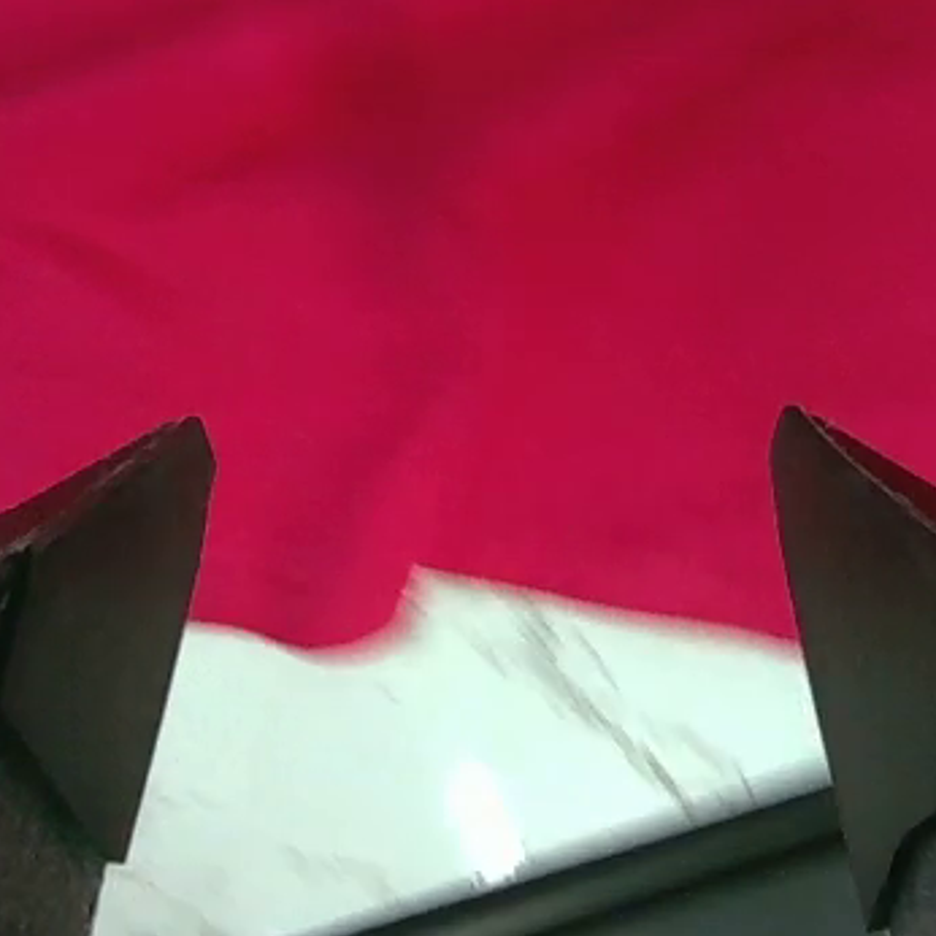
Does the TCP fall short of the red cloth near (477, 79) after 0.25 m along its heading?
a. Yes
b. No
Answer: b. No
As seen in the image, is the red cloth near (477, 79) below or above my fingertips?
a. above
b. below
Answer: a. above
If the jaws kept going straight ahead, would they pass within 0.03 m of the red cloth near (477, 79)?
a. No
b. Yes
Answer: a. No
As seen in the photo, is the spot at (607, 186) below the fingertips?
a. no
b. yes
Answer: a. no
